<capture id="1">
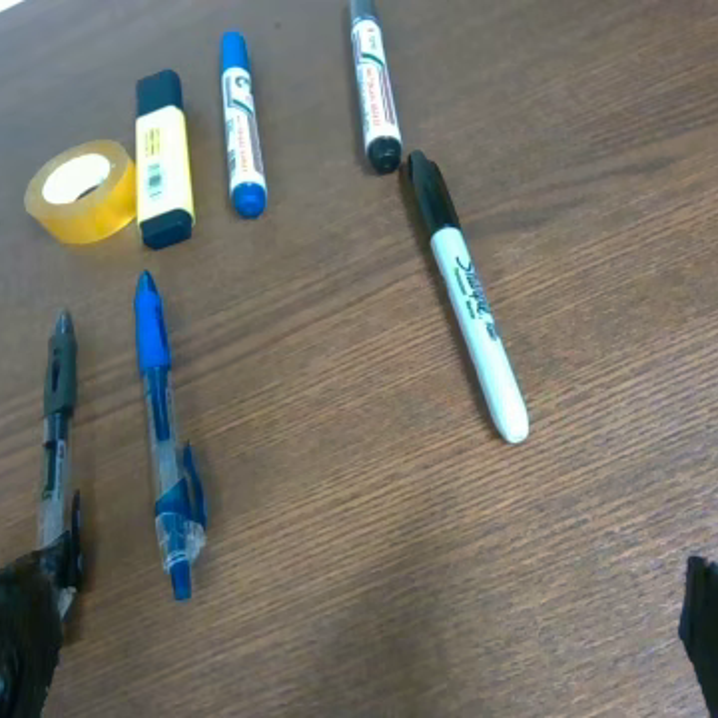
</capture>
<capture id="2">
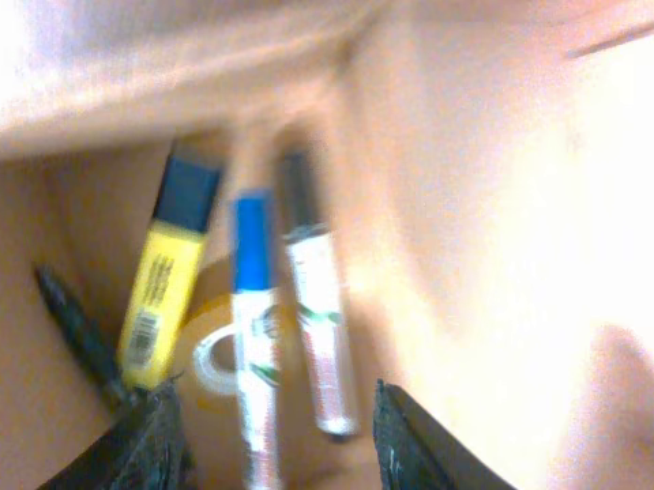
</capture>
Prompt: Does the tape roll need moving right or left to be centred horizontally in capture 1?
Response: right

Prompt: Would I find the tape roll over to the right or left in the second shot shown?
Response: left

